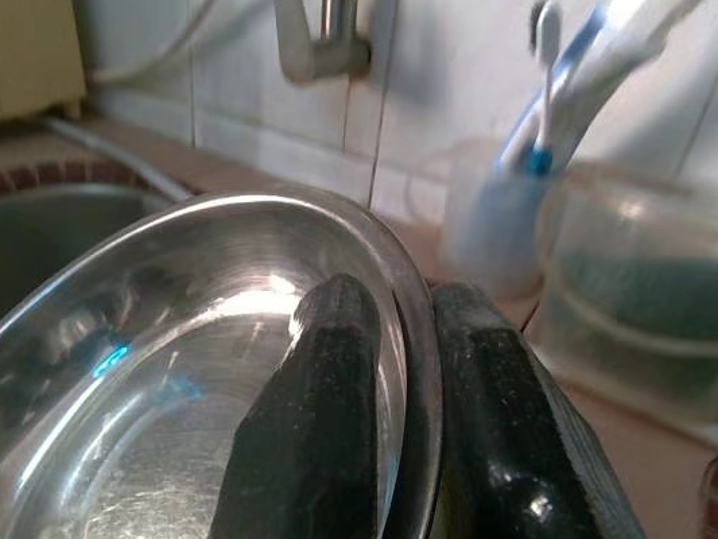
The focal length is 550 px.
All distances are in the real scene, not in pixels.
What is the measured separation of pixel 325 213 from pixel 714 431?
21.7cm

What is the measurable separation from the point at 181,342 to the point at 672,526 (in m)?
0.195

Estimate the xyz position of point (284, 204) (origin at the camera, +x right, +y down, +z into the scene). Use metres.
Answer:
(-0.020, -0.018, 0.146)

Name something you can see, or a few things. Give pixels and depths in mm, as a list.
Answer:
- bowl (156,410): 162 mm

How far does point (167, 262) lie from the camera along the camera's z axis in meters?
0.173

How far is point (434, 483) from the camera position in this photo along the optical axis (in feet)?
0.230

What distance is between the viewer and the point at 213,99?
469 millimetres

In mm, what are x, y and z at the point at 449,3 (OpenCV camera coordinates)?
(56, -166, 337)

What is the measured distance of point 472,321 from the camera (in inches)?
3.10

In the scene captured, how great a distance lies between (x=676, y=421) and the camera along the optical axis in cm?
24.5

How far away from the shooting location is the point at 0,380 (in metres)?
0.170

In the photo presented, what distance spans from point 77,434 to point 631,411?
234mm

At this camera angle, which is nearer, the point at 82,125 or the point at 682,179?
the point at 682,179

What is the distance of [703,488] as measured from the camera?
0.726 feet

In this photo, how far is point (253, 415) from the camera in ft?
0.218

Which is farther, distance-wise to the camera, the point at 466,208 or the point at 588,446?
the point at 466,208

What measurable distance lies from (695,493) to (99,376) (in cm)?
23.3
